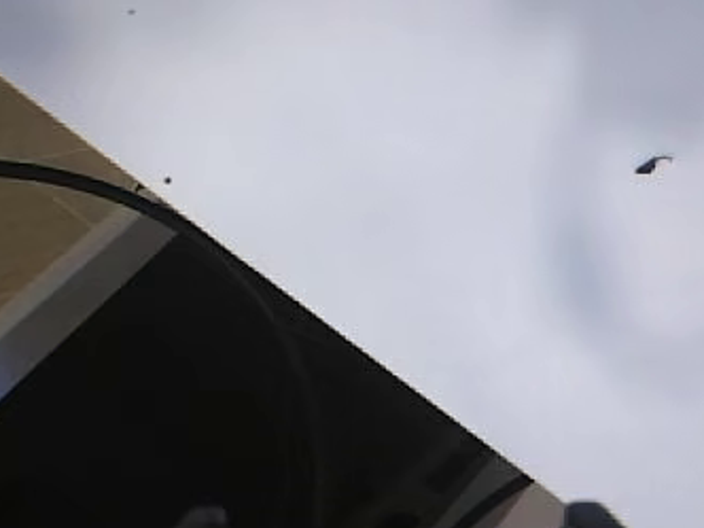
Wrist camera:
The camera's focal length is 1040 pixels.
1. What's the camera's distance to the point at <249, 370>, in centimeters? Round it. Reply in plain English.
Looking through the camera, the point at <249, 370> is about 56 centimetres away.
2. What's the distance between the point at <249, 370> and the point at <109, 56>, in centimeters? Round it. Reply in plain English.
Going straight from the point at <249, 370> to the point at <109, 56> covers 27 centimetres.
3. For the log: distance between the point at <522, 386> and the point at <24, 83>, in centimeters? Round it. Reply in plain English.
The 3D distance between the point at <522, 386> and the point at <24, 83> comes to 18 centimetres.
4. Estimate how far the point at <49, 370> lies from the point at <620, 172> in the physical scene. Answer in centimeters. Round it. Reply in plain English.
The vector from the point at <620, 172> to the point at <49, 370> has a length of 41 centimetres.
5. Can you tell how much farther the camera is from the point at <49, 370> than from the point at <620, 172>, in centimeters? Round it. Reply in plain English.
The depth gap between the point at <620, 172> and the farther point at <49, 370> is 32 centimetres.
